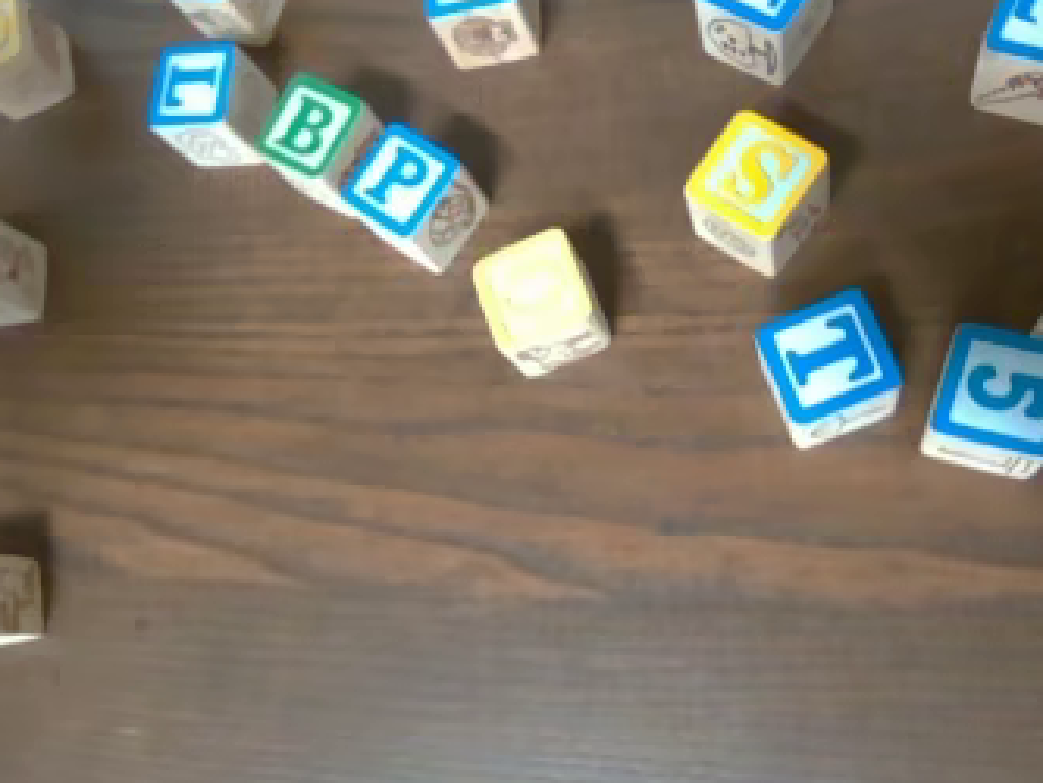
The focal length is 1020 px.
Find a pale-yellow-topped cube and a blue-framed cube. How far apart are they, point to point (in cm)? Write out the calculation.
Pale-yellow-topped cube: at (540, 299), depth ~ 29.4 cm
Blue-framed cube: at (825, 346), depth ~ 26.9 cm
Difference across the image ~ 7.7 cm
Depth difference = 29.4 - 26.9 = 2.5 cm
Total distance = sqrt(difference across the image**2 + depth difference**2) = sqrt(7.7**2 + 2.5**2) = 8.1 cm
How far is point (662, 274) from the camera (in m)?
0.317
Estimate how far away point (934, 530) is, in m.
0.283
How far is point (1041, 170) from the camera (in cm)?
29.1
